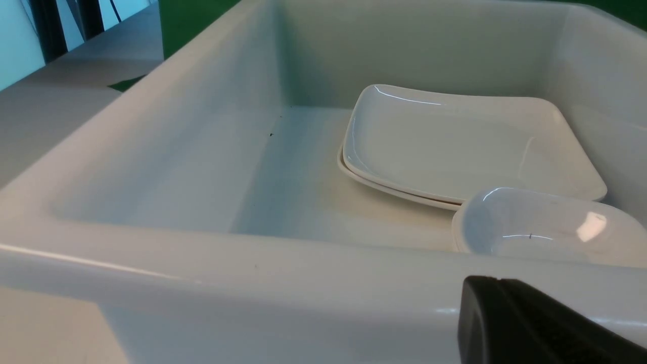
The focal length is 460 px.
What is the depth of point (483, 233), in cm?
33.3
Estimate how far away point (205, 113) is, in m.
0.33
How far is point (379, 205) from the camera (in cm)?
41.2
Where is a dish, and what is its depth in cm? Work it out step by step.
Location: (441, 145)
Edge pixels: (345, 137), (588, 158)
Size in pixels = √((588 - 345)² + (158 - 137)²) = 244 px
True size ≈ 23.6 cm
Distance = focal length · true size / size in pixels = 460 · 23.6 / 244 = 44.5 cm
